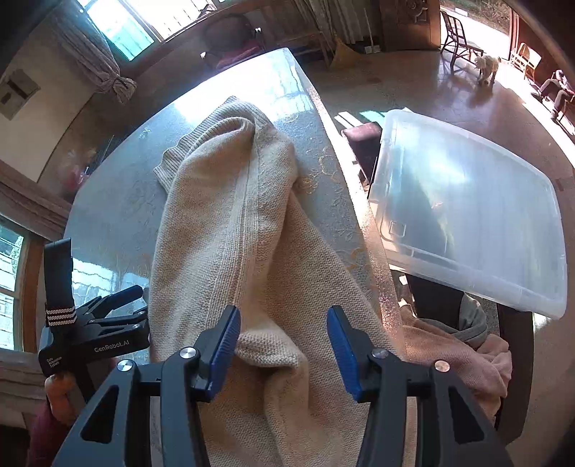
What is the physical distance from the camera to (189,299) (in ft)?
0.525

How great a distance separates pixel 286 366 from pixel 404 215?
0.359 metres

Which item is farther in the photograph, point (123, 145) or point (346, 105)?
point (346, 105)

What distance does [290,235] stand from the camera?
0.209 m

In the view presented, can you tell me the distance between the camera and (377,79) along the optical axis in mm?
1380

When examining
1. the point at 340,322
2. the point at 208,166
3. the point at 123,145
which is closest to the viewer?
the point at 340,322

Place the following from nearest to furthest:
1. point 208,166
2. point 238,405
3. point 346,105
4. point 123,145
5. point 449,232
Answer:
point 238,405 → point 208,166 → point 449,232 → point 123,145 → point 346,105

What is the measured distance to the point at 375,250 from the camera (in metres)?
0.194

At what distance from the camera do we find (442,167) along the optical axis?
1.231 feet

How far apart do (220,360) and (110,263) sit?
382mm

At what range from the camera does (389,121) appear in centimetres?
44.7

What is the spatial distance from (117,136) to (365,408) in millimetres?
3069

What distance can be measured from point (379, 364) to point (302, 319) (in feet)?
0.386

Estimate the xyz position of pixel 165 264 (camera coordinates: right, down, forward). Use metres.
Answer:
(-0.111, 0.013, 0.181)

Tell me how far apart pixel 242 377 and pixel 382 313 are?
12.9cm

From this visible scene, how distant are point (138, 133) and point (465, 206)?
845 millimetres

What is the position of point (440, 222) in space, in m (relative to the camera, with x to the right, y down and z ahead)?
(0.297, -0.053, 0.347)

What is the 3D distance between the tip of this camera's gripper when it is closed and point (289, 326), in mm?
63

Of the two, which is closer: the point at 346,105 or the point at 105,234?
the point at 105,234

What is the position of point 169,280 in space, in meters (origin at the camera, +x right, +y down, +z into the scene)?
(-0.102, 0.026, 0.174)

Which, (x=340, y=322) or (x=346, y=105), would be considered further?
(x=346, y=105)

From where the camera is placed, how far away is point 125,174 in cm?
39.7

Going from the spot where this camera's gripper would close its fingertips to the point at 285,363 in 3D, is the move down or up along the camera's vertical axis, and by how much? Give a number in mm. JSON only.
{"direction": "down", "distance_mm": 37}

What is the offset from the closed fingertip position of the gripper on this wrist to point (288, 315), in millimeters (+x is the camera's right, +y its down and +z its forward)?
(1, 21, 60)

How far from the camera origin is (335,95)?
4.699ft

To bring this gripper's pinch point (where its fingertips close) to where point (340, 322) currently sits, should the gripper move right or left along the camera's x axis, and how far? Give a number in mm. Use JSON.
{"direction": "right", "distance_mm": 25}

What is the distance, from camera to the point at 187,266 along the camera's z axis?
179mm
